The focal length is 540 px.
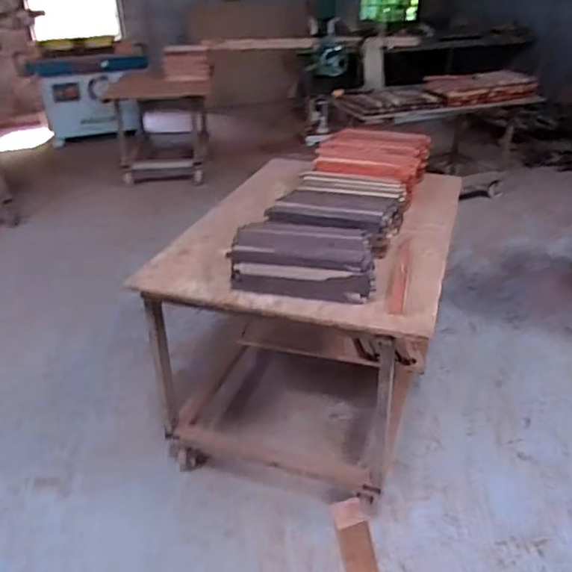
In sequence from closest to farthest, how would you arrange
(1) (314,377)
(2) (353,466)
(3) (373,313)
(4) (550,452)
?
(3) (373,313), (2) (353,466), (4) (550,452), (1) (314,377)

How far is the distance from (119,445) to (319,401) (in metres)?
0.76

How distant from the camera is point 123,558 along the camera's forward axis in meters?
1.57

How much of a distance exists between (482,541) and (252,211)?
1.28 m

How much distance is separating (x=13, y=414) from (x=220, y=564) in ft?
3.34

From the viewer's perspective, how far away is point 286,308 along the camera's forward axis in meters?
1.36

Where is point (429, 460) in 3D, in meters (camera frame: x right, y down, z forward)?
(0.487, 0.590, 1.828)

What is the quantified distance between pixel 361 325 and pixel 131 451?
1.07m

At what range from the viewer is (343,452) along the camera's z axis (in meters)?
1.80

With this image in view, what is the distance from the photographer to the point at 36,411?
6.671 feet

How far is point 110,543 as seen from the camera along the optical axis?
161.6 centimetres

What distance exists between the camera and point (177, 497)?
1.74 metres

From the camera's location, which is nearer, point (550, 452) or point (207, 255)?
point (207, 255)

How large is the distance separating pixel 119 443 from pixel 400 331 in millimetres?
1186

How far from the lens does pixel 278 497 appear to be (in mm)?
1675

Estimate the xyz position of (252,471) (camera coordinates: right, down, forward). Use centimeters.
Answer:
(-11.1, 60.4, 175.7)

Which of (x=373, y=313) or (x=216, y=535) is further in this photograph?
(x=216, y=535)

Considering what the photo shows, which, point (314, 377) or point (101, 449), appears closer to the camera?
point (101, 449)

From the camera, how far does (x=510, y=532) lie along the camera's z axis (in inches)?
63.09

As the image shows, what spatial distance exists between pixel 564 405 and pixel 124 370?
171.2cm

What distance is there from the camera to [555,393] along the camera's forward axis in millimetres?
2125

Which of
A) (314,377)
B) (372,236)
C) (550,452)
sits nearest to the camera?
(372,236)

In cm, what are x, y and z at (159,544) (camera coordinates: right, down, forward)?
(-37.6, 76.9, 160.3)
